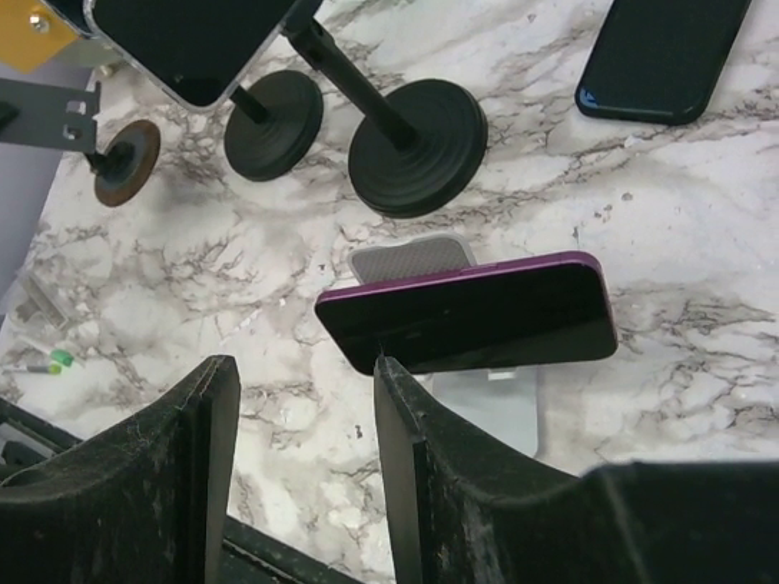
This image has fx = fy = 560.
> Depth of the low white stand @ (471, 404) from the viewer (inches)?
I'd estimate 13.8 in.
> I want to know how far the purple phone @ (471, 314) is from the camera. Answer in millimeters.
Somewhere near 280 mm.
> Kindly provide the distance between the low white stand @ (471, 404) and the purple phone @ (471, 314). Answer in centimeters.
It's about 9.4 cm.
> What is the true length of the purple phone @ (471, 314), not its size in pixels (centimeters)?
Roughly 14.4 cm at its longest.
